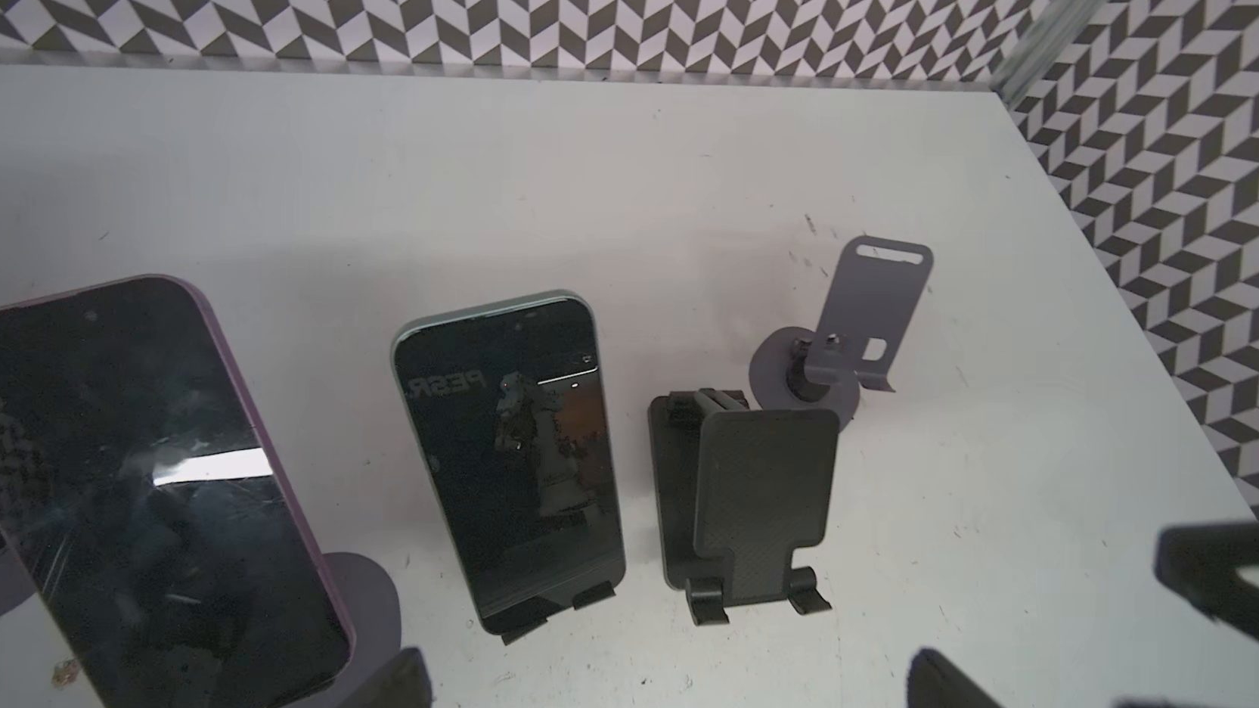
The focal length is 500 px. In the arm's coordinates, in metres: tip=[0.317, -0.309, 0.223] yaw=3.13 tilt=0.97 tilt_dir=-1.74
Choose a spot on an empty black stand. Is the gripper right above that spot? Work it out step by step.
Empty black stand: pixel (746, 504)
Where the gripper would land: (565, 673)
Offset right in the picture ~ 0.074 m
Offset up in the picture ~ 0.066 m
Picture right, in the arm's axes = (cos(yaw), sin(yaw)) = (cos(3.13), sin(3.13)) = (-1.000, 0.012)
Picture up, in the arm's axes = (-sin(yaw), cos(yaw)) = (-0.012, -1.000)
Move = offset right * picture right + offset up * picture up = 0.074 * (-1.000, 0.012) + 0.066 * (-0.012, -1.000) = (-0.075, -0.065) m
Goal = tip + move = (0.317, -0.309) + (-0.075, -0.065) = (0.242, -0.374) m
Length of the move = sqrt((-0.075)**2 + (-0.065)**2) = 0.099 m
Lined up (within 0.02 m)? 0.099 >= 0.02, so no
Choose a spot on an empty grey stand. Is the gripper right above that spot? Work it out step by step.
Empty grey stand: pixel (856, 330)
Where the gripper would land: (565, 673)
Offset right in the picture ~ 0.160 m
Offset up in the picture ~ 0.174 m
Picture right, in the arm's axes = (cos(yaw), sin(yaw)) = (cos(3.13), sin(3.13)) = (-1.000, 0.012)
Picture up, in the arm's axes = (-sin(yaw), cos(yaw)) = (-0.012, -1.000)
Move = offset right * picture right + offset up * picture up = 0.160 * (-1.000, 0.012) + 0.174 * (-0.012, -1.000) = (-0.162, -0.172) m
Goal = tip + move = (0.317, -0.309) + (-0.162, -0.172) = (0.155, -0.481) m
Length of the move = sqrt((-0.162)**2 + (-0.172)**2) = 0.236 m
Lined up (within 0.02 m)? 0.236 >= 0.02, so no
